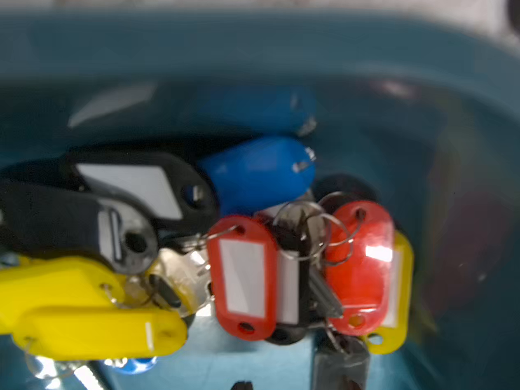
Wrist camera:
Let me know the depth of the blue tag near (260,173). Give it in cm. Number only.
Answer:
7.3
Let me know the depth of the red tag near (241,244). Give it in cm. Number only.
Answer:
7.7
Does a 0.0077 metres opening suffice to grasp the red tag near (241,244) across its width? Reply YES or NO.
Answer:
NO
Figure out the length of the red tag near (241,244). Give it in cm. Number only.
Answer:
3.8
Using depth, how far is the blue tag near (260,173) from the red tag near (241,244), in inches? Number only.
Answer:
0.7
